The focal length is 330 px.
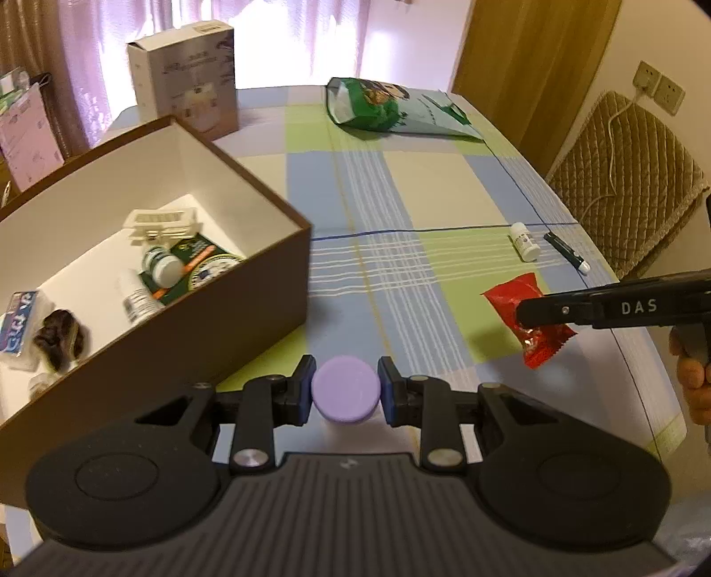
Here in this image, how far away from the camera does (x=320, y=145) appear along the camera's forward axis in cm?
47.1

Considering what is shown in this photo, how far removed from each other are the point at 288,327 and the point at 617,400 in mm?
368

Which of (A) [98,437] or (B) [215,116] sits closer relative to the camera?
(A) [98,437]

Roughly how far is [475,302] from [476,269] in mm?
47

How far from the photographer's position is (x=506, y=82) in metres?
0.683

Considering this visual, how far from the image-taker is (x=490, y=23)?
0.540 metres

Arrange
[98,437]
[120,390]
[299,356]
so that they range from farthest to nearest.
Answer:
1. [299,356]
2. [120,390]
3. [98,437]

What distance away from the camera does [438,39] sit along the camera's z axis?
67.9 cm

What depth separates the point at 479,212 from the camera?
0.421 metres

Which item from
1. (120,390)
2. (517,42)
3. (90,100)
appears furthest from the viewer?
(90,100)

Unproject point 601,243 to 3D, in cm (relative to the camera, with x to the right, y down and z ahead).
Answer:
(71.7, -10.8, 73.5)

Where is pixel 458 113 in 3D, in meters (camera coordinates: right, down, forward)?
(0.229, -0.350, 0.596)

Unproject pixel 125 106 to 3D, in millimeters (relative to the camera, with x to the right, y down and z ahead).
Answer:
(-1047, -824, 1131)

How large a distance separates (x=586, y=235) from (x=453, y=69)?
1.667 feet

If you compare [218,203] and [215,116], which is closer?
[218,203]

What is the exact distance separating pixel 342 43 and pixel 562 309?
1511mm

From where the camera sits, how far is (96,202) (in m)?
0.283

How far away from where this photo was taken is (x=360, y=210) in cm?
39.3

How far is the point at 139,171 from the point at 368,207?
0.914ft

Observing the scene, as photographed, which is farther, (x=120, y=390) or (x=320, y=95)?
(x=320, y=95)

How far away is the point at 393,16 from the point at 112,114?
1315 millimetres

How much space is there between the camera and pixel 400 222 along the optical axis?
1.277 feet

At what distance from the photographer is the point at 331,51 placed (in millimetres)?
1236
